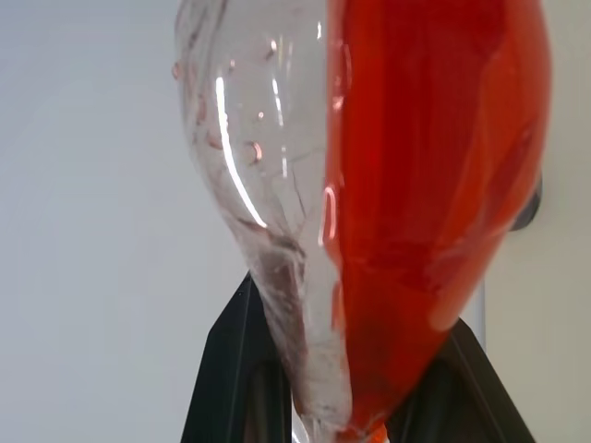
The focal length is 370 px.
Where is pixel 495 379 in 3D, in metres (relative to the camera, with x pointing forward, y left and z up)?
(0.063, -0.035, -0.027)

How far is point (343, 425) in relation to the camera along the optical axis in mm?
66

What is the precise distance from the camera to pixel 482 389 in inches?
2.39

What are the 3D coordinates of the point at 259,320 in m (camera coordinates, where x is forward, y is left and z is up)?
(0.067, 0.007, -0.018)

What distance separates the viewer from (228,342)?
0.207 ft

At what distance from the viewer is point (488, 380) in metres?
0.06

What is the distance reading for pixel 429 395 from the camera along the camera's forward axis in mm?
66

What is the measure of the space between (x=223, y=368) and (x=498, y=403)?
4.5 cm

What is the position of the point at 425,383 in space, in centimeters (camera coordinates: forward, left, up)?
(6.7, -2.4, -3.0)

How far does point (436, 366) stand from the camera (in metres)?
0.07

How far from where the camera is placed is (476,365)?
0.06m

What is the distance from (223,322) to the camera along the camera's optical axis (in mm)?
67

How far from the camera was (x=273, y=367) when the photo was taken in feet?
0.21
